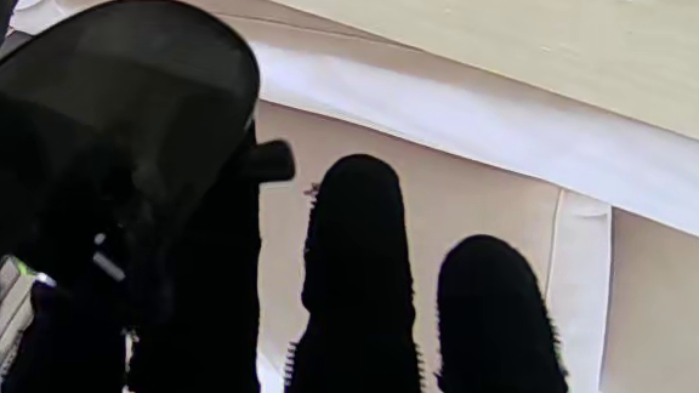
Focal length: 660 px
Report the point-to-point distance between point 467,101 and point 285,114. Measure in meters. Round it.
Around 0.16m, point to point.
Tell me: point 646,229 or point 285,114, which is nearer the camera?
Point 646,229 is closer to the camera.
i need the depth for point 586,215
Measure in meters. Round it.
Its depth is about 0.50m.
